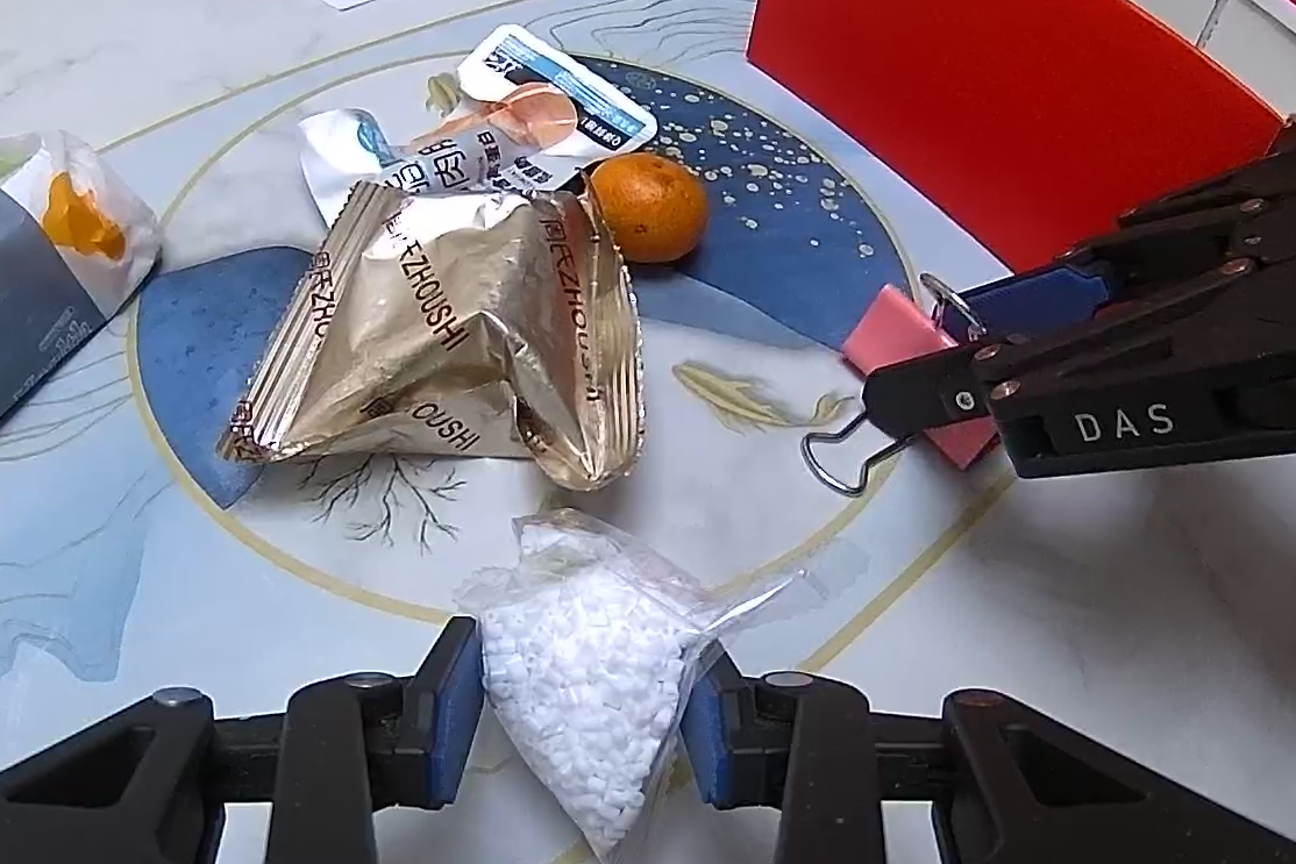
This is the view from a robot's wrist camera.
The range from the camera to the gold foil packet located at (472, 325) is 19 centimetres.
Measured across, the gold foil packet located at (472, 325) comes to 6 centimetres.
